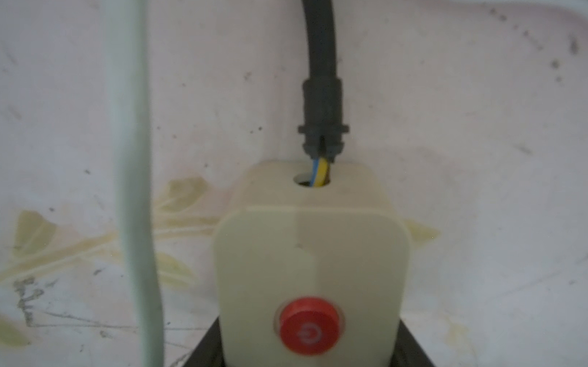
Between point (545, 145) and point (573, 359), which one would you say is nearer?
point (545, 145)

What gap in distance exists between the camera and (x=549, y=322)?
0.333 feet

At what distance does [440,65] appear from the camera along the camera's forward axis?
0.07 metres

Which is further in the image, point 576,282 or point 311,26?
point 576,282

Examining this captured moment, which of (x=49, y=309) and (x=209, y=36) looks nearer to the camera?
(x=209, y=36)

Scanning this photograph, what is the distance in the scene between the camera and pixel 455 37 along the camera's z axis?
66 millimetres

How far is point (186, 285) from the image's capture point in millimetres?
103

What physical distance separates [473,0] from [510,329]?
0.404ft

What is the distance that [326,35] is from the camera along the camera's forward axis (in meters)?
0.06

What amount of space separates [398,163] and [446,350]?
0.292 feet

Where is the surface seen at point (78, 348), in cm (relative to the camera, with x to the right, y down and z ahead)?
(-9.7, 6.9, 11.8)

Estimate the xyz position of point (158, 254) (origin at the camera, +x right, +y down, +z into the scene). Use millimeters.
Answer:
(-52, 25, 98)

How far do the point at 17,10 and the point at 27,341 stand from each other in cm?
12.7

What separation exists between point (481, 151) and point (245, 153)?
78 millimetres

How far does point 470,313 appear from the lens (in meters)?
0.10

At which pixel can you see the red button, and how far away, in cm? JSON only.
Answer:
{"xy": [308, 325], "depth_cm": 6.6}

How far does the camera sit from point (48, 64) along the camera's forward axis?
0.07 meters

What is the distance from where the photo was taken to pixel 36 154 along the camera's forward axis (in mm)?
82
